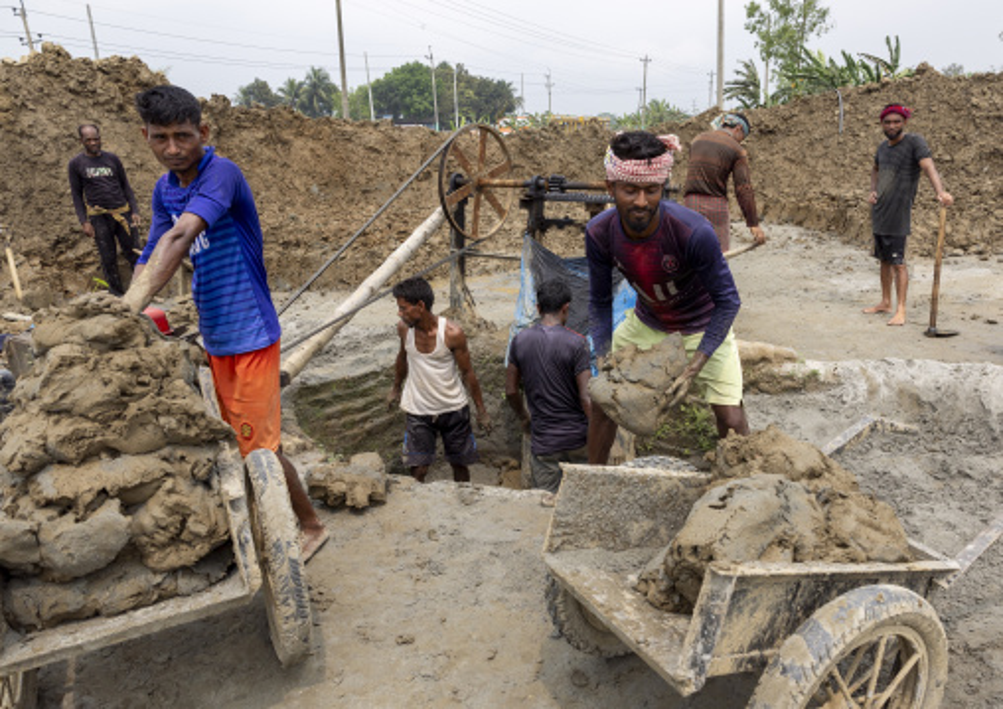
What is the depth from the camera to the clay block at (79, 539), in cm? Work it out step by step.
Opposite edges: (40, 556), (131, 521)
Actual size across the view ~ 27.4 cm
Size in pixels = sqrt((131 - 40)**2 + (556 - 521)**2) = 97 px
Focal length ~ 640 px
Depth = focal length * actual size / size in pixels = 640 * 27.4 / 97 = 180.8 cm
